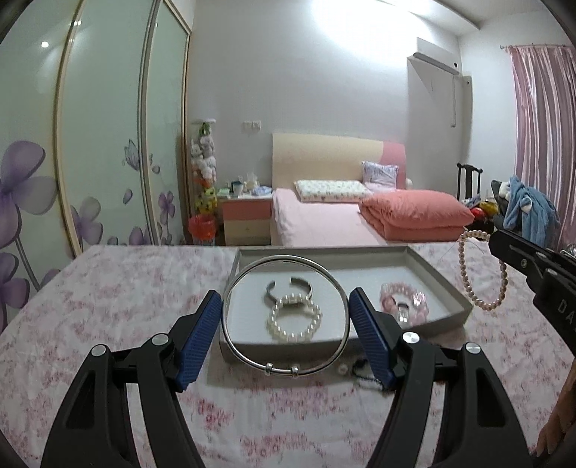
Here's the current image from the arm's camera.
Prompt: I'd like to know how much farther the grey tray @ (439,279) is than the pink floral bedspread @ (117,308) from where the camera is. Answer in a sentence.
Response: Along the optical axis, the grey tray @ (439,279) is offset behind the pink floral bedspread @ (117,308) by 0.05 m.

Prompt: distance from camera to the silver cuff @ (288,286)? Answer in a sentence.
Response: Measured from the camera, the silver cuff @ (288,286) is 0.34 m away.

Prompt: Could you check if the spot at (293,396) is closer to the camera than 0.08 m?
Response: no

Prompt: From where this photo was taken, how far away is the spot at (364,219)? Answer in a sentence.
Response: From the viewpoint of this photo, the spot at (364,219) is 1.58 m away.

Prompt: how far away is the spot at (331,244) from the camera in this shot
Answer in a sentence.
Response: Looking through the camera, the spot at (331,244) is about 1.21 m away.

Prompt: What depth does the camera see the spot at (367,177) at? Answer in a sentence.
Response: Looking through the camera, the spot at (367,177) is about 2.18 m away.

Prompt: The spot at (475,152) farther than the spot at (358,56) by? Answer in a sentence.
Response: The spot at (475,152) is more remote from the camera than the spot at (358,56) by 0.30 m.

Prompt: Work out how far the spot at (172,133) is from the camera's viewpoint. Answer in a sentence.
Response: The range from the camera to the spot at (172,133) is 1.69 m.

